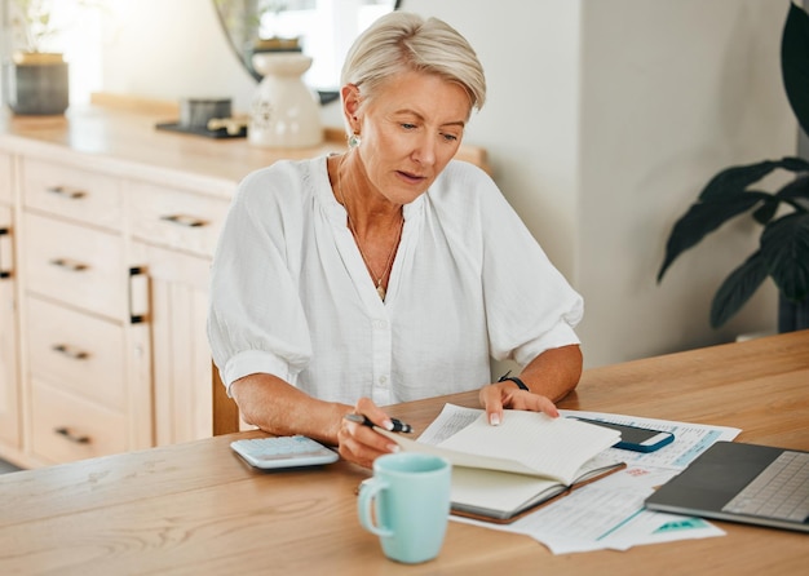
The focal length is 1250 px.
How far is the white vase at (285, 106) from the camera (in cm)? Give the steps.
Endpoints: (285, 52), (285, 148)
True span ≈ 24.9 cm
Span in the image = 148 − 52 = 96 px
Distance from the camera = focal length × true span ÷ span in the image = 1250 × 24.9 ÷ 96 = 324.2 cm
